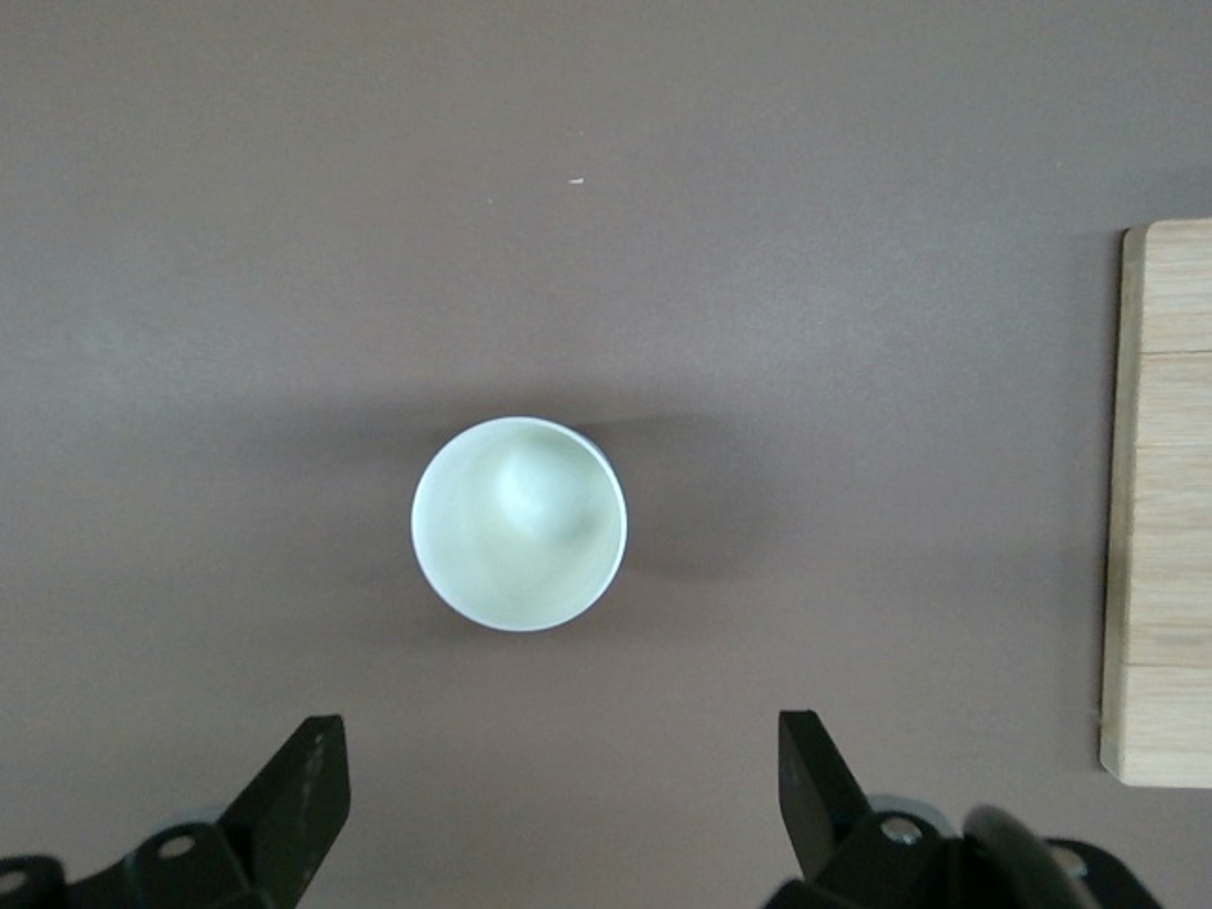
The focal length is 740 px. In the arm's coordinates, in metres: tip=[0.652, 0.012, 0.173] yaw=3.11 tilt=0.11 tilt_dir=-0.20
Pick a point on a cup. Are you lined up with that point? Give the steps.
Cup: pixel (519, 510)
Where the gripper would land: (605, 601)
Gap right in the picture: about -0.047 m
Gap up in the picture: about 0.020 m
Picture right, in the arm's axes = (cos(yaw), sin(yaw)) = (cos(3.11), sin(3.11)) = (-1.000, 0.032)
Picture up, in the arm's axes = (-sin(yaw), cos(yaw)) = (-0.032, -1.000)
Move = gap right * picture right + gap up * picture up = -0.047 * (-1.000, 0.032) + 0.020 * (-0.032, -1.000) = (0.046, -0.022) m
New position = tip + move = (0.652, 0.012) + (0.046, -0.022) = (0.698, -0.010) m
Length of the move = sqrt(0.046^2 + (-0.022)^2) = 0.051 m
Lined up (within 0.02 m)? 0.051 >= 0.02, so no
